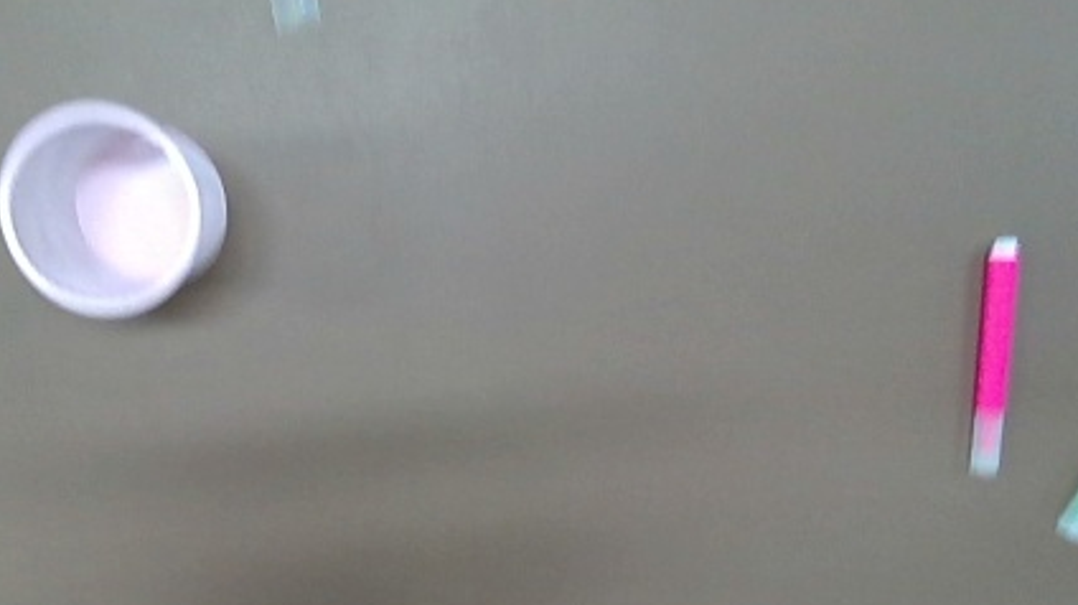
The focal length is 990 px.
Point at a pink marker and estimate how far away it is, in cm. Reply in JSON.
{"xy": [1000, 298], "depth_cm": 55.0}
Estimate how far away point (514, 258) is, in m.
0.54
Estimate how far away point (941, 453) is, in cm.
57.9
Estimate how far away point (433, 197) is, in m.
0.54
